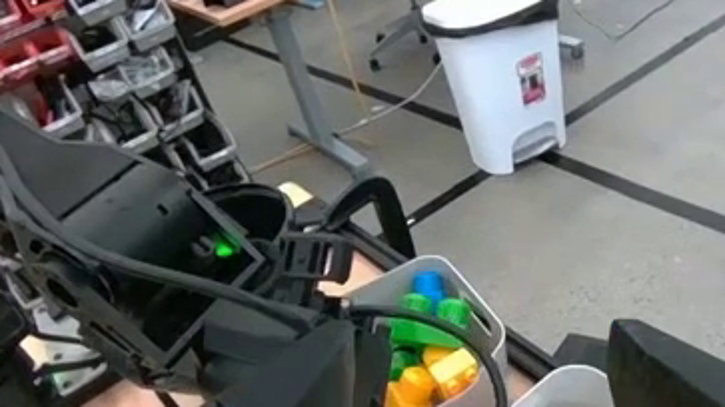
Operator: How far does the surface at (326,82) lie from the point of view of this shot in metres?
Robot: 3.56 m
Operator: is the camera less than 4.6 m away from the surface at (690,70)
Yes or no?
Robot: yes
Operator: In this picture, how far from the camera is the surface at (84,366) in metres?
Robot: 0.67 m
Operator: Is the surface at (676,284) more distant from the camera than 0.9 m? Yes or no?
Robot: yes
Operator: Of the two, the surface at (524,104) and the surface at (370,46), which is closest to the camera?
Robot: the surface at (524,104)
Operator: Need depth of the surface at (378,62) from the camera. Report lengths in metres.
Robot: 3.54 m
Operator: Measure the surface at (524,104) to the surface at (676,284), straight line. Report lengths in metres.
Robot: 0.84 m
